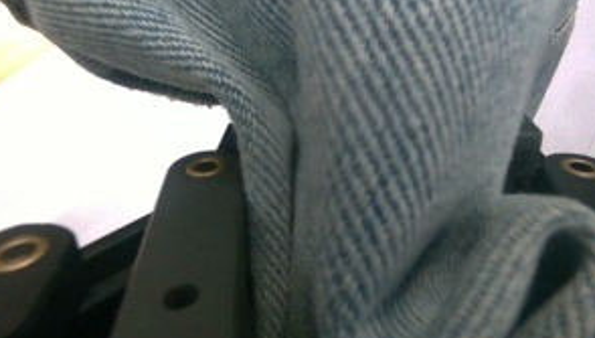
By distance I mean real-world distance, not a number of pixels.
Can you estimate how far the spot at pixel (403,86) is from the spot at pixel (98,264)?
As the crow flies, the spot at pixel (98,264) to the spot at pixel (403,86) is 59 mm.
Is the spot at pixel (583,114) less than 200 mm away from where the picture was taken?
no
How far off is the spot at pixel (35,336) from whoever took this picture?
Looking through the camera, the spot at pixel (35,336) is about 60 mm away.
